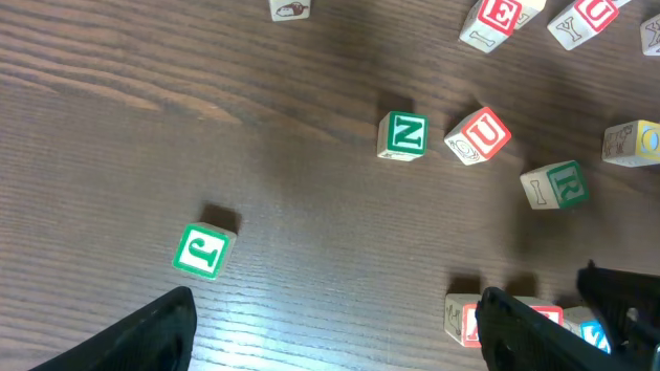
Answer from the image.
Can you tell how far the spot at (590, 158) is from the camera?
11.4 inches

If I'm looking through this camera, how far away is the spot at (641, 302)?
6.8 inches

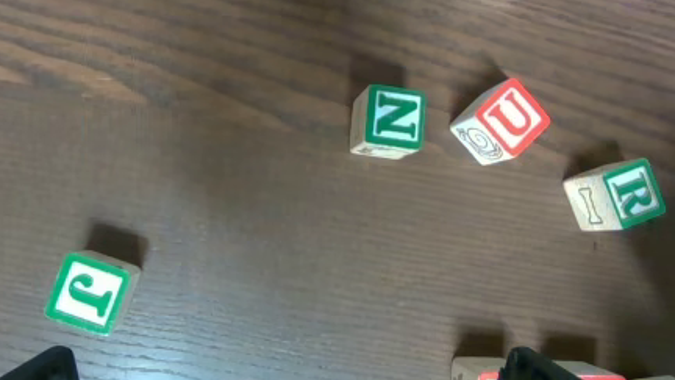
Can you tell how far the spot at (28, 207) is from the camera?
9.3 inches

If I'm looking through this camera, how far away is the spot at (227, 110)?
10.3 inches

